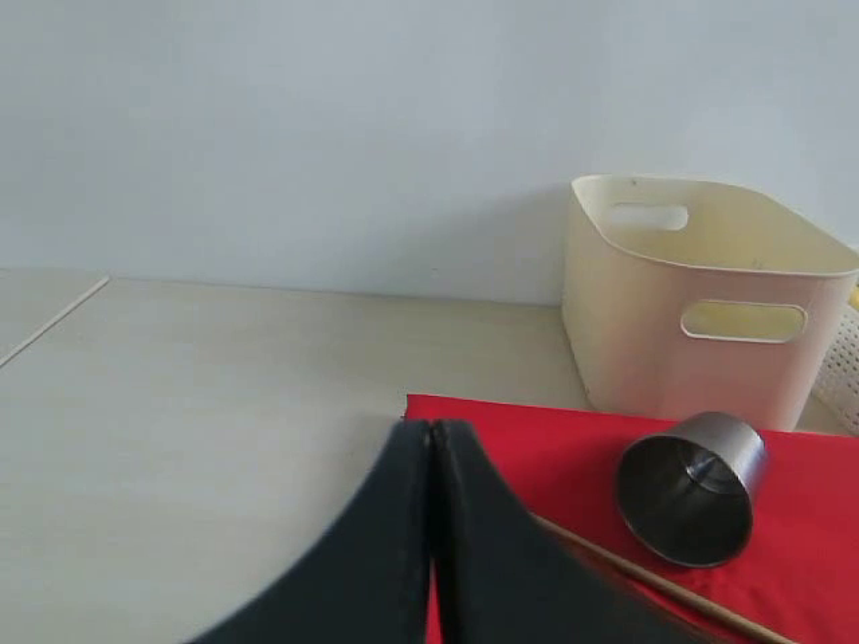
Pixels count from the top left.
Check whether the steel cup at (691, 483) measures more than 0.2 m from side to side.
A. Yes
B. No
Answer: B
